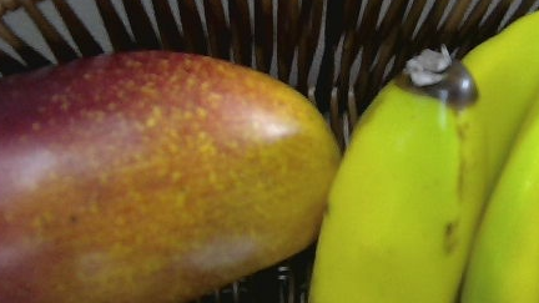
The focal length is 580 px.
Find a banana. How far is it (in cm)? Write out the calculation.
Location: (409, 185)
Endpoints: (325, 218), (471, 240)
Apparent span = √((471 - 325)² + (240 - 218)²) = 148 px
Physical span ≈ 3.1 cm
Distance from the camera = focal length × physical span / apparent span = 580 × 3.1 / 148 = 12.1 cm
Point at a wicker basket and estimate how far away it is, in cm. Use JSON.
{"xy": [331, 23], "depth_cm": 15.3}
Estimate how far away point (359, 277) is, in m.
0.116
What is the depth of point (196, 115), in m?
0.120
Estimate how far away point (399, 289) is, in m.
0.113
